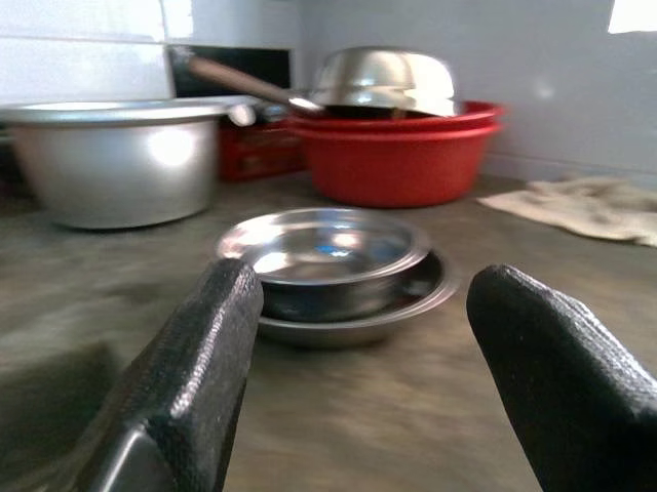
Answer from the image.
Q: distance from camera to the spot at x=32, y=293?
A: 32.0 centimeters or so.
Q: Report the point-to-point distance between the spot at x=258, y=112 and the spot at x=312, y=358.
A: roughly 44.0 centimeters
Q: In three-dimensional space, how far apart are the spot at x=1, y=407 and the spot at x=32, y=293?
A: Somewhere around 10.6 centimeters.
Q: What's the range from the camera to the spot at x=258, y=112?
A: Approximately 59.0 centimeters.
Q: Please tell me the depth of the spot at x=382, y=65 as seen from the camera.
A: I'd estimate 49.1 centimeters.
